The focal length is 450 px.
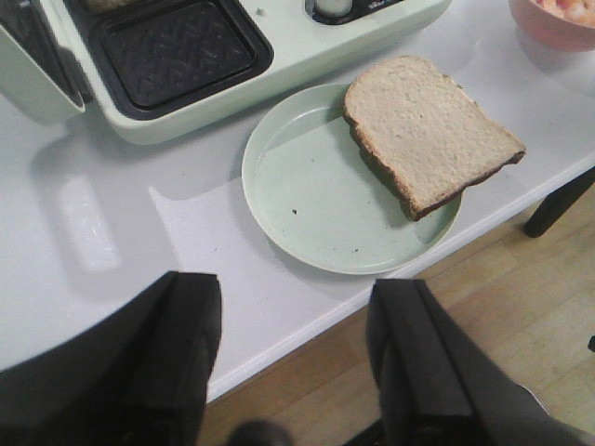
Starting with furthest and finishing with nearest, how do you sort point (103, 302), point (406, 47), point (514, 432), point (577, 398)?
point (577, 398)
point (406, 47)
point (103, 302)
point (514, 432)

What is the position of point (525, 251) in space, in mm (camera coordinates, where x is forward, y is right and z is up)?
(1228, 608, -131)

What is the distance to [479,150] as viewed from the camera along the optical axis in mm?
374

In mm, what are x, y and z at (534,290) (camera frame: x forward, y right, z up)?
(1179, 604, -226)

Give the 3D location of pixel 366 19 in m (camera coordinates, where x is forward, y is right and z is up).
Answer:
(0.410, 0.061, 0.164)

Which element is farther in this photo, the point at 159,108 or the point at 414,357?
the point at 159,108

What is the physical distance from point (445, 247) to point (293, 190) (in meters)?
0.134

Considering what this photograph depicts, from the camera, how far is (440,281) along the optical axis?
119.2 cm

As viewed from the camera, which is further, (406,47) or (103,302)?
(406,47)

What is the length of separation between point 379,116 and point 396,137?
2.5 centimetres

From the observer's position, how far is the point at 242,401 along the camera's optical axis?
103.3cm

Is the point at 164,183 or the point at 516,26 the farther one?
the point at 516,26

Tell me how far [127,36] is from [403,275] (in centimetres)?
30.8

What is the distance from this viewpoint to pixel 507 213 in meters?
0.393

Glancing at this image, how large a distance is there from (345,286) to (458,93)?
196mm

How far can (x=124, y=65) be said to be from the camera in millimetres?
382

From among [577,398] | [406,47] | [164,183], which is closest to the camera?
[164,183]

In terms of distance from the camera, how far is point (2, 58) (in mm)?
251

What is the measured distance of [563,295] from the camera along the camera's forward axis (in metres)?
1.170

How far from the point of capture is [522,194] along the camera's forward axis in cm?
40.1

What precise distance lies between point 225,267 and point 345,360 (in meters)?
0.796

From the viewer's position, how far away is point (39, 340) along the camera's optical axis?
1.107 feet

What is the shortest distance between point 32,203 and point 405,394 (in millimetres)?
396
